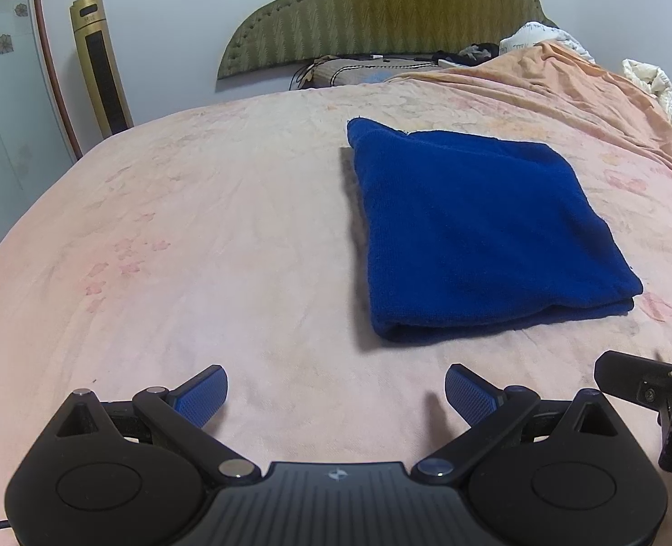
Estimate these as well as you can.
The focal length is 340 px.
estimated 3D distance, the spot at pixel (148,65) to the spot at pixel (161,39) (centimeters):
13
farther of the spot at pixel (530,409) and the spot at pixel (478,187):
spot at pixel (478,187)
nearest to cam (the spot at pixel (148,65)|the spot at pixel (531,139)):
spot at pixel (531,139)
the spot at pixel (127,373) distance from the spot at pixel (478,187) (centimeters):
27
